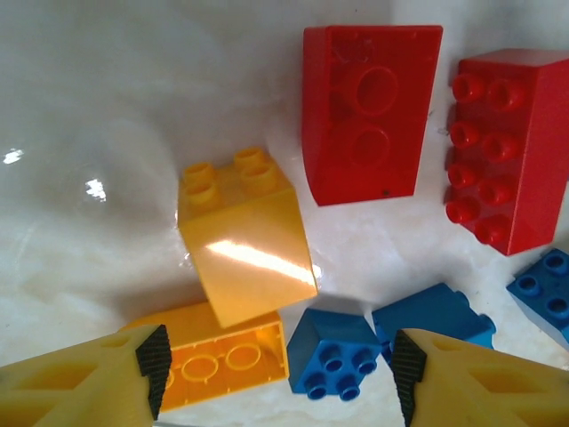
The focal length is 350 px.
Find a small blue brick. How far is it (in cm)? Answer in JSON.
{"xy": [333, 357], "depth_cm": 13.8}
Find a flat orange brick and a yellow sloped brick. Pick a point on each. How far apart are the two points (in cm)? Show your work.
Flat orange brick: pixel (218, 360), depth ≈ 13.3 cm
Yellow sloped brick: pixel (244, 241), depth ≈ 9.3 cm
Difference across the image ≈ 5.0 cm
Depth difference = 13.3 - 9.3 = 4.0 cm
Distance = √(difference across the image² + depth difference²) = √(5.0² + 4.0²) = 6.4 cm
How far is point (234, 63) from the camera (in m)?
0.10
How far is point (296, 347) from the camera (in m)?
0.15
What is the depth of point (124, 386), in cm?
6.8
